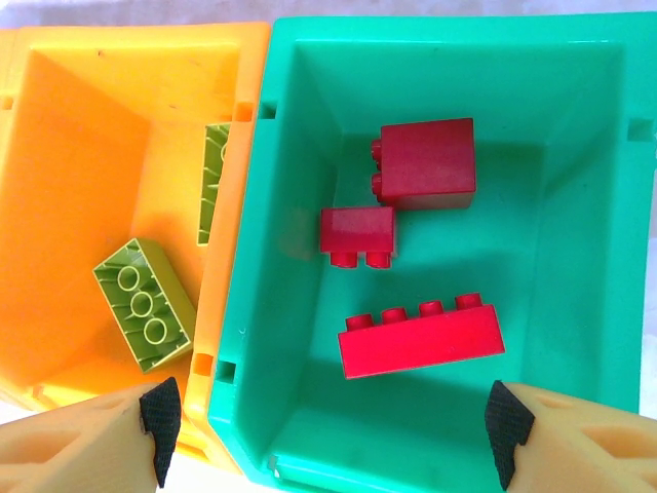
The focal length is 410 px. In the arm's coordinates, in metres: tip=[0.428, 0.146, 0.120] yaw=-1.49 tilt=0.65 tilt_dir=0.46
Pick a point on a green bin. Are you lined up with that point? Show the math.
Green bin: at (575, 185)
Going straight down, the gripper lands at: (379, 363)
Gap right in the image ≈ 0.073 m
Gap up in the image ≈ 0.064 m
Image right, in the arm's axes = (cos(yaw), sin(yaw)) = (cos(-1.49), sin(-1.49)) = (0.081, -0.997)
Image up, in the arm's axes = (-sin(yaw), cos(yaw)) = (0.997, 0.081)
Move = gap right * image right + gap up * image up = 0.073 * (0.081, -0.997) + 0.064 * (0.997, 0.081) = (0.070, -0.068) m
New position = tip + move = (0.428, 0.146) + (0.070, -0.068) = (0.498, 0.078) m
Distance to move = sqrt(0.070^2 + (-0.068)^2) = 0.098 m
Lined up (within 0.02 m)? 0.098 >= 0.02, so no
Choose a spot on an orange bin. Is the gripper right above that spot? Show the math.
Orange bin: at (92, 154)
Going straight down, the gripper lands at: (379, 363)
Gap right in the image ≈ -0.144 m
Gap up in the image ≈ 0.101 m
Image right, in the arm's axes = (cos(yaw), sin(yaw)) = (cos(-1.49), sin(-1.49)) = (0.081, -0.997)
Image up, in the arm's axes = (-sin(yaw), cos(yaw)) = (0.997, 0.081)
Move = gap right * image right + gap up * image up = -0.144 * (0.081, -0.997) + 0.101 * (0.997, 0.081) = (0.089, 0.152) m
New position = tip + move = (0.428, 0.146) + (0.089, 0.152) = (0.517, 0.298) m
Distance to move = sqrt(0.089^2 + 0.152^2) = 0.176 m
Lined up (within 0.02 m)? 0.176 >= 0.02, so no
